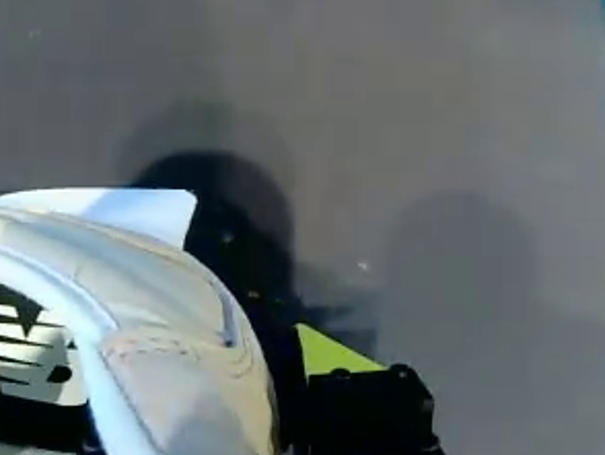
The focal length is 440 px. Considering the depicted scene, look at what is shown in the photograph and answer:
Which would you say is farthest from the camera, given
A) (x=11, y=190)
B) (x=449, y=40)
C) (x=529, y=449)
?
(x=529, y=449)

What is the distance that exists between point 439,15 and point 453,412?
7.62 inches

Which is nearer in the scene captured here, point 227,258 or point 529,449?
point 227,258

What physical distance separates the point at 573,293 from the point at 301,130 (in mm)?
176

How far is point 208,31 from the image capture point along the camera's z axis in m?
0.159

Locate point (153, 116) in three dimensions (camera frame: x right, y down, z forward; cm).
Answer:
(-5.8, -4.3, 15.8)

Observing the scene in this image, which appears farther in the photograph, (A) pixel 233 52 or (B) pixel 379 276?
(B) pixel 379 276

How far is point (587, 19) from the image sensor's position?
198mm

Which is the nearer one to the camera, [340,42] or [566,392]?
[340,42]

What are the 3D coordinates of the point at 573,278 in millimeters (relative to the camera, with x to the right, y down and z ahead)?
(150, 33, 207)

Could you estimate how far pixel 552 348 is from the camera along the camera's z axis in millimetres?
208

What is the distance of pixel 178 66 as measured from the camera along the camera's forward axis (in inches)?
6.22

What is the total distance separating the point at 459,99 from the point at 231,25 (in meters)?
0.107

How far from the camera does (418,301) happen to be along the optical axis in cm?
18.7

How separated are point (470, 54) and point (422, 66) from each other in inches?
1.11

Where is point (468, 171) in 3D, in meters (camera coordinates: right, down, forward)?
(0.076, -0.023, 0.187)

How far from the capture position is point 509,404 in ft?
0.674

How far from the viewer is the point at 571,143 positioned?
199mm

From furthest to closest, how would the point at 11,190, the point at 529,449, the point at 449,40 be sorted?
the point at 529,449
the point at 449,40
the point at 11,190

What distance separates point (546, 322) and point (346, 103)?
6.21 inches

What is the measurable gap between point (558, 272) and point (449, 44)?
0.132 meters

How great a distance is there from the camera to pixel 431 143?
182mm

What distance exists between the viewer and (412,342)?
0.617ft
